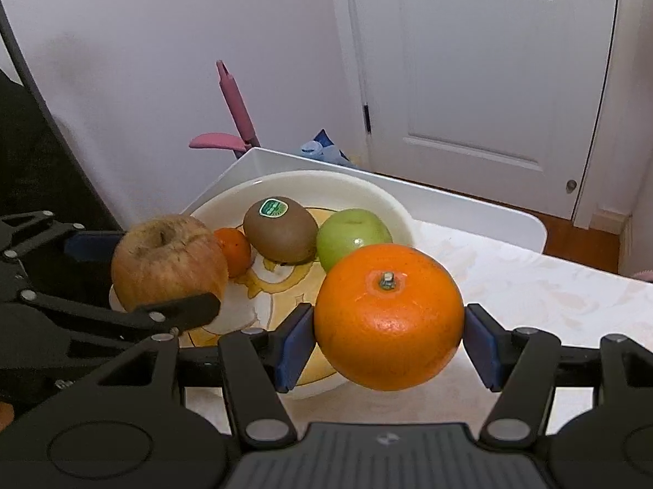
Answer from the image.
| the orange @ (388, 311) span across (metres) | 0.048 |
| the apple @ (348, 229) distance from lens (metres) | 0.263 |
| the orange @ (388, 311) z distance from camera (metres) | 0.119 |
